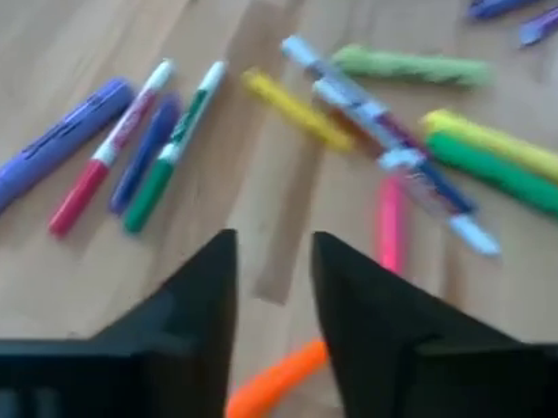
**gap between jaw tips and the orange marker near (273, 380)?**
5 inches

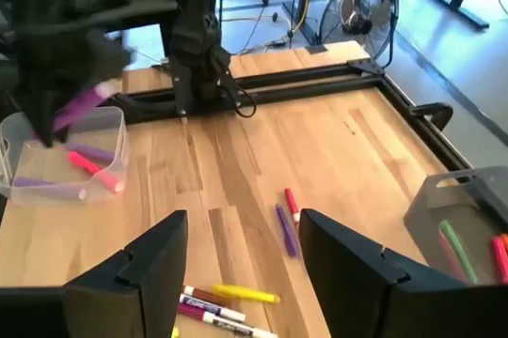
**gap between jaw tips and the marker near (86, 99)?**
11 inches

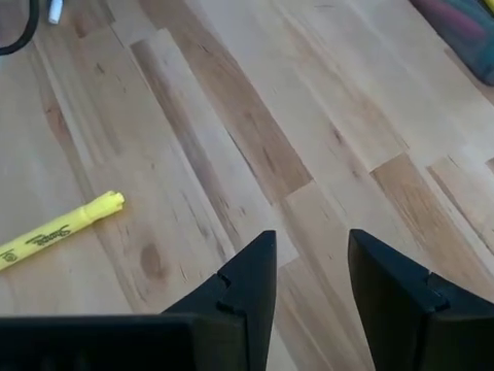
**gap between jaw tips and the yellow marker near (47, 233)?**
10 inches

